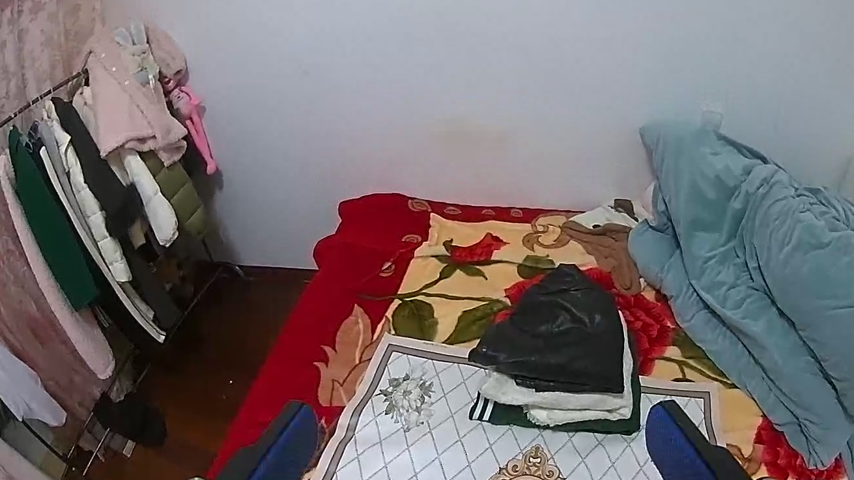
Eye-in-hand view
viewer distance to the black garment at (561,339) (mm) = 732
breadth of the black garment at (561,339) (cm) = 27
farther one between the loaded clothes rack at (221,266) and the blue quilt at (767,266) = loaded clothes rack
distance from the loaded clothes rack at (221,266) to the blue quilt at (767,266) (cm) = 224
